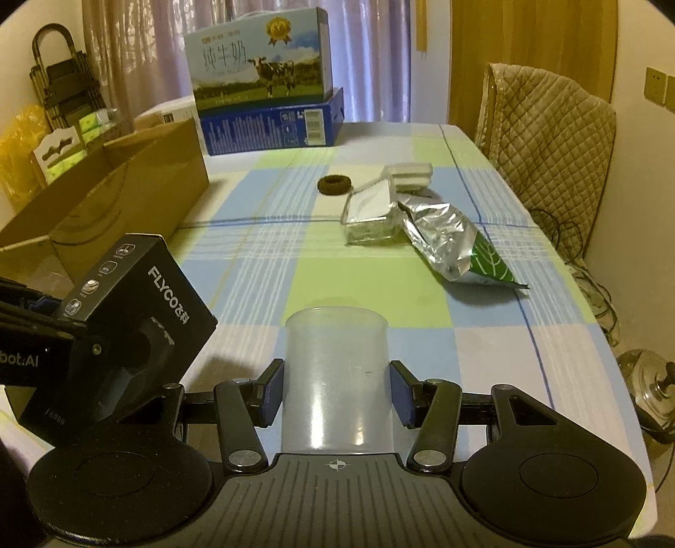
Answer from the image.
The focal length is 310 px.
The spot at pixel (248, 194) and the spot at pixel (230, 253): which is further from the camera?
A) the spot at pixel (248, 194)
B) the spot at pixel (230, 253)

A

distance from camera to the spot at pixel (180, 340)?
A) 0.169 m
B) 0.090 m

A

So which is further, the spot at pixel (460, 112) or the spot at pixel (239, 425)?
A) the spot at pixel (239, 425)
B) the spot at pixel (460, 112)

B

Quick one: depth of the spot at pixel (330, 236)?
A) 1.029 m
B) 0.614 m
C) 0.367 m
D) 0.219 m

C

how far between the spot at pixel (460, 112) and the spot at pixel (180, 340)
A) 0.792 m
B) 0.378 m

A

Distance of the spot at pixel (446, 188) from the lens?
A) 0.438 m
B) 0.244 m

A

